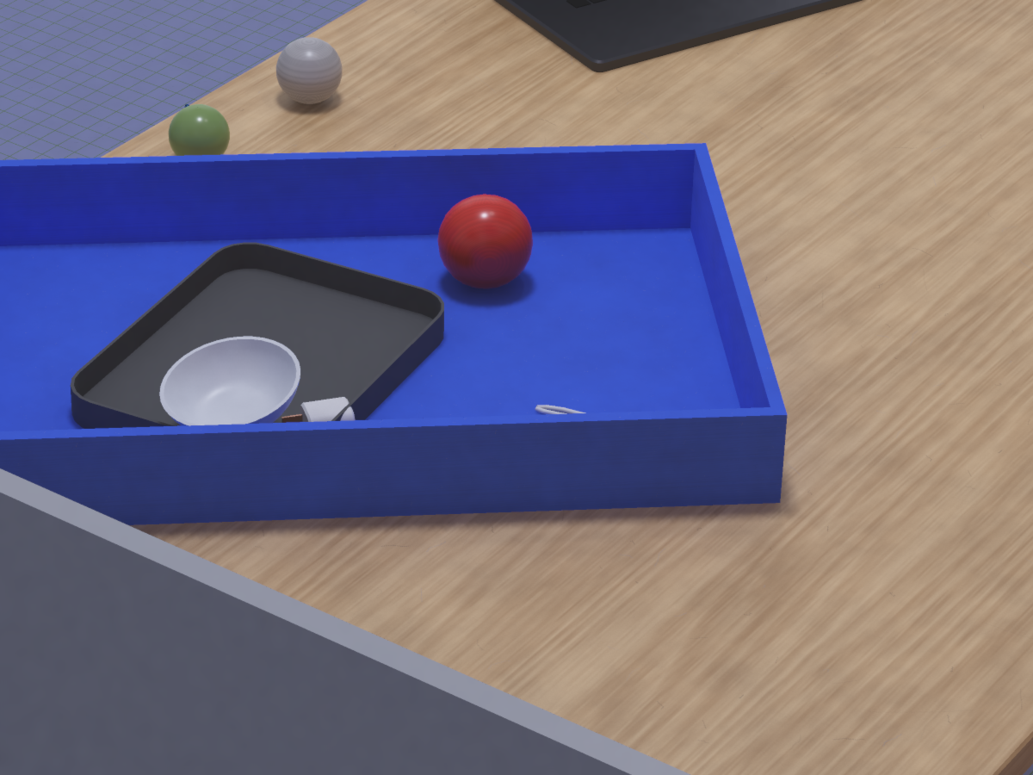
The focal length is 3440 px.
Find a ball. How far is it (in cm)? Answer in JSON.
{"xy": [199, 132], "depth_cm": 281.8}
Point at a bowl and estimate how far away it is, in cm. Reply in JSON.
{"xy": [231, 382], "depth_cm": 250.2}
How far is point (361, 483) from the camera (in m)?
2.411
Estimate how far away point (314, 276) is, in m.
2.680
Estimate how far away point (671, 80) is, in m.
3.003
